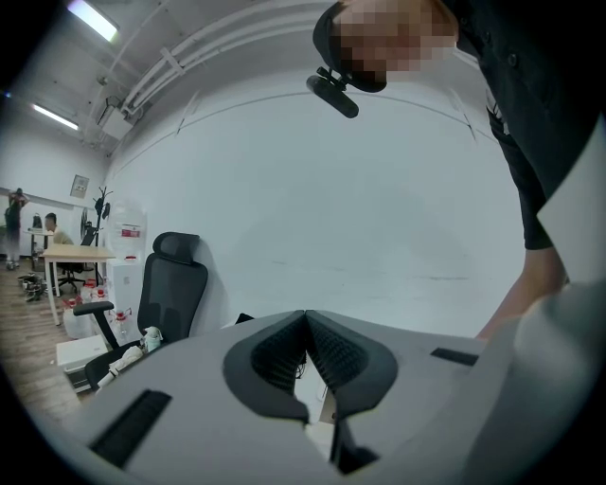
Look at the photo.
What's the distance to the surface at 272,149 from the camera position? (in centimetres)
=> 64.6
Is the surface at 318,153 nearer than 30 centimetres to the camera or not? (yes/no)
=> No.
How far does the camera sit from the surface at 221,325? (in centimetres)
=> 63.7
How far is the surface at 242,214 from where the picture was taken? (in centimetres)
=> 65.4
need distance the surface at 244,193 to the surface at 414,154
(in centimetres)
=> 85.4
Measure the straight-line distance from the surface at 318,153 to the surface at 272,149. (in centimetres)
=> 24.4
How far back from the lens is the surface at 414,154? (in centimetres)
=> 51.8
